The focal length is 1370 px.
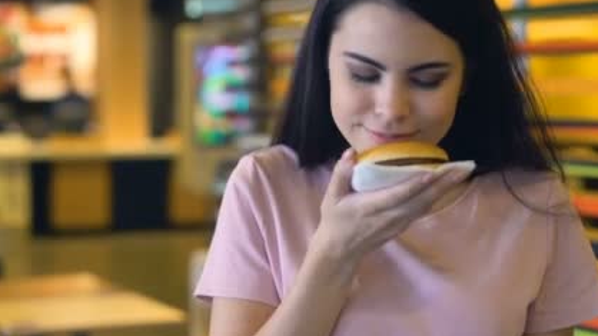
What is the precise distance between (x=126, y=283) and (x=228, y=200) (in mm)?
9337

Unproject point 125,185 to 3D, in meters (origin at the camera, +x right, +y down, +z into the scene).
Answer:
(-1.89, 0.19, 14.90)

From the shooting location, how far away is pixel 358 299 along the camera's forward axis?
1.42 metres

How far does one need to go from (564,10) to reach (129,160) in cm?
1221

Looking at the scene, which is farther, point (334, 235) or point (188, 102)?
point (188, 102)

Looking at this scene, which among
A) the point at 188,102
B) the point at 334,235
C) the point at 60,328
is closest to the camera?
the point at 334,235

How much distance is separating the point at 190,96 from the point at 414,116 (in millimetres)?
12396

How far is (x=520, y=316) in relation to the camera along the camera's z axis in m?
1.47

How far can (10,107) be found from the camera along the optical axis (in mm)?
19526

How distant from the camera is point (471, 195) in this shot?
1.53m

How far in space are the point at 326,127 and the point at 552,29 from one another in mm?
10046

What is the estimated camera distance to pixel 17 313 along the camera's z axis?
4529mm

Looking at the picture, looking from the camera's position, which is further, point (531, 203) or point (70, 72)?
point (70, 72)

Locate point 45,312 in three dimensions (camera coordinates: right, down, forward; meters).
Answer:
(-0.85, 0.48, 4.57)

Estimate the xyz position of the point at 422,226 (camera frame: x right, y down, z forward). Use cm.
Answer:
(13, 6, 149)

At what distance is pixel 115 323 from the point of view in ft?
14.2

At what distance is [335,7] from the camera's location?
1.49 m

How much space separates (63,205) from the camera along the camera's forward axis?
48.3 feet

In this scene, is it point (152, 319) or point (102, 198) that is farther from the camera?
point (102, 198)

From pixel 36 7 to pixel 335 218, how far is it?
18780 mm

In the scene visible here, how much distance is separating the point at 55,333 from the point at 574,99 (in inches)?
308

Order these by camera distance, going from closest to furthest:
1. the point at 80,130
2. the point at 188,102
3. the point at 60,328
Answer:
the point at 60,328 → the point at 188,102 → the point at 80,130

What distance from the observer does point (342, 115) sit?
145 centimetres
